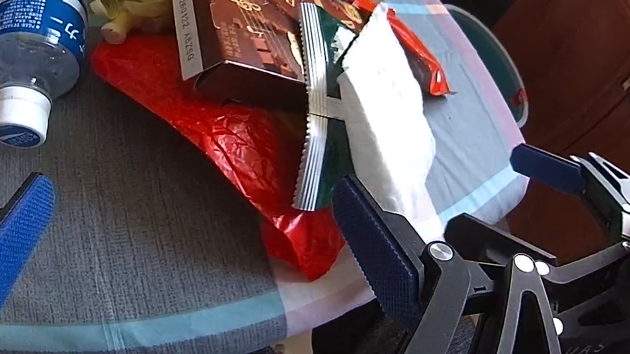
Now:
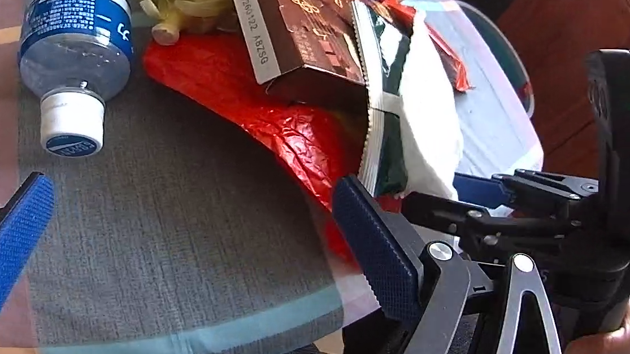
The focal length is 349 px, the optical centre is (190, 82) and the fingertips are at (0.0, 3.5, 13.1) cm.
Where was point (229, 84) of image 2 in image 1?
[164, 82]
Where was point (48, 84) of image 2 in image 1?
[4, 79]
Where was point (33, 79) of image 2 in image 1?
out of view
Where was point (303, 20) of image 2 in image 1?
[236, 17]
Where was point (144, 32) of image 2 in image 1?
[98, 32]
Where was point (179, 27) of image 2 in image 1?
[128, 27]
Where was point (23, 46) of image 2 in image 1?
out of view
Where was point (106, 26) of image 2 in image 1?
[55, 26]
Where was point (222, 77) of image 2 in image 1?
[159, 74]
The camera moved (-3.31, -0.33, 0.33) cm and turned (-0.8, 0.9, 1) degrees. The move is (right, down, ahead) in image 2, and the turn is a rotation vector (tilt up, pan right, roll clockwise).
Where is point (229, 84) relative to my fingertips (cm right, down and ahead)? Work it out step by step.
In image 1: (164, 82)
Lens distortion: small
Corrected for the turn = (164, 82) rotated by (0.8, -0.9, -1) degrees = (158, 78)
Disparity in x = 158 - 229 = -71 px
Pixels from centre = 158 - 190 = -32 px
Depth = (focal length × move right - pixels from centre × move ahead) / disparity = (349 × (-3.31) - (-32) × 0.33) / (-71) = (-1155.19 - (-10.56)) / (-71) = -1144.63 / (-71) = 16.1 cm
Right of the camera = (x - centre x) × depth / focal length = (229 - 190) × 16.1 / 349 = 1.8 cm
Down from the camera = (y - centre y) × depth / focal length = (84 - 82) × 16.1 / 349 = 0.1 cm
From the fingertips = (right, down, depth) - fingertips = (1.8, 0.1, 16.1) - (0.0, 3.5, 13.1) = (1.8, -3.4, 3.0) cm
Between the fingers? no
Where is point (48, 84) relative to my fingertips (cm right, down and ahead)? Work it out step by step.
In image 1: (4, 79)
Lens distortion: too large to triangulate
Depth ≈ 16.2 cm
Right of the camera ≈ -7.0 cm
Down from the camera ≈ 0.1 cm
From the fingertips = (right, down, depth) - fingertips = (-7.0, 0.1, 16.2) - (0.0, 3.5, 13.1) = (-7.0, -3.4, 3.1) cm
Between the fingers? no
